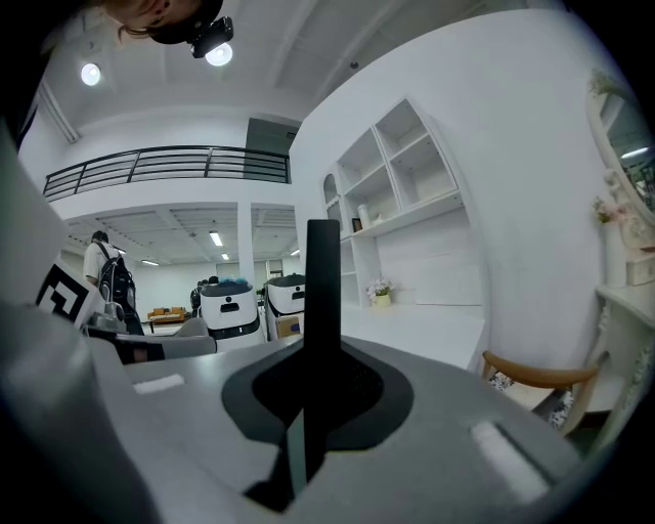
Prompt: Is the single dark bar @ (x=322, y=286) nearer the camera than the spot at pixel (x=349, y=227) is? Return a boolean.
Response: true

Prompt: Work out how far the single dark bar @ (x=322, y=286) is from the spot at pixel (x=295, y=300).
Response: about 162.2 centimeters

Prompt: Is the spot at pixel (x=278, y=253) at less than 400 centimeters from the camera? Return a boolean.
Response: false

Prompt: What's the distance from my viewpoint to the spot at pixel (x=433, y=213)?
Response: about 70.3 centimeters

